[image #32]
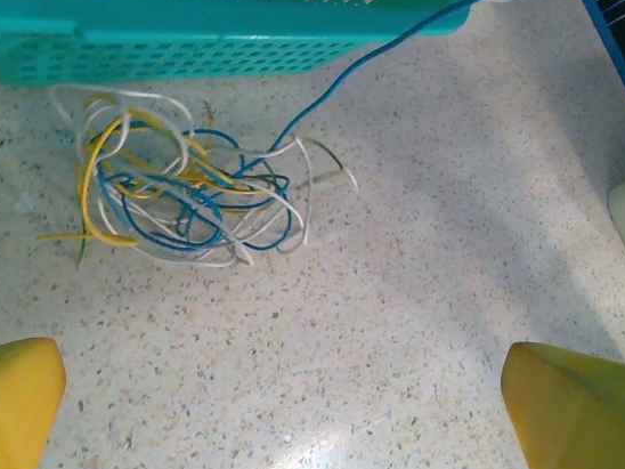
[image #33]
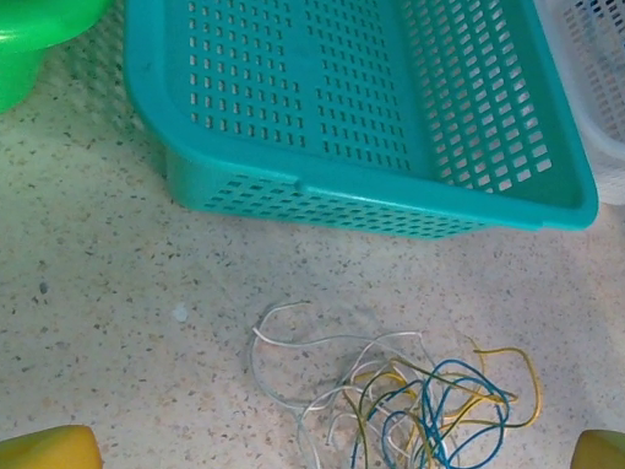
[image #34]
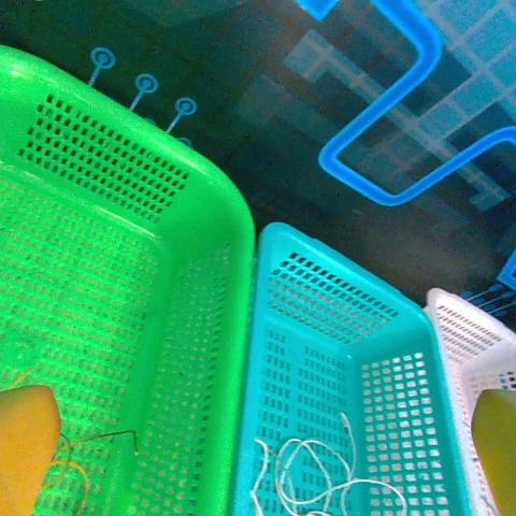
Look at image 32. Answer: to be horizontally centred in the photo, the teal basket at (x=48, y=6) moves right.
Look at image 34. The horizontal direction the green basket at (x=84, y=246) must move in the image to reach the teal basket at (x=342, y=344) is right.
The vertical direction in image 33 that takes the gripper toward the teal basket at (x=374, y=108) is up.
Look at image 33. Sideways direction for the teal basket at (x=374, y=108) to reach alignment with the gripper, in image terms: left.
